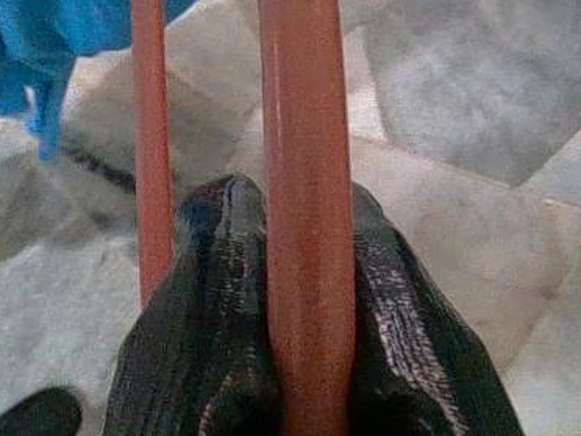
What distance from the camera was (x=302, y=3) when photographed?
0.226 feet

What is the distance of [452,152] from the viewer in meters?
0.840

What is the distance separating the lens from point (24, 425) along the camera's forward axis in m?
0.612

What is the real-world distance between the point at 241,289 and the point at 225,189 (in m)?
0.024

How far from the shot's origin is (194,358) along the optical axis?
0.059 m

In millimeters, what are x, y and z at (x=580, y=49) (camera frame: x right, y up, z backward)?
(406, 238, -918)

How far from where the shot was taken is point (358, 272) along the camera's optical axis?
7.0cm

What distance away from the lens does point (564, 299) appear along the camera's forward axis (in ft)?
2.790

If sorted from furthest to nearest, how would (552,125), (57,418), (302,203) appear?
(552,125) > (57,418) > (302,203)

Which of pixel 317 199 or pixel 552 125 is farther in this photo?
pixel 552 125

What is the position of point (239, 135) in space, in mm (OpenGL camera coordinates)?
(-63, 101, -770)

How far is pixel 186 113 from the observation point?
2.481 feet

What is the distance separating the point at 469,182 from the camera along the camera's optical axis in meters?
0.838

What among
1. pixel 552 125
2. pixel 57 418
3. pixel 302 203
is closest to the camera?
pixel 302 203

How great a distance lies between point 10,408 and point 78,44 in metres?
0.464

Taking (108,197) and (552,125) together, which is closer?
(108,197)

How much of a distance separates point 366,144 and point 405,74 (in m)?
0.116

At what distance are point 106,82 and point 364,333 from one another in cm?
73.3

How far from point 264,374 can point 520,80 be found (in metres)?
0.905

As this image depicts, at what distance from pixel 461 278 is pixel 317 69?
78.1 cm

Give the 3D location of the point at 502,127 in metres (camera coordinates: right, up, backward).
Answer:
(0.280, 0.121, -0.865)

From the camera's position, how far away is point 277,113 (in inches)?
2.64

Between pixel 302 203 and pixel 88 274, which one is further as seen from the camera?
pixel 88 274
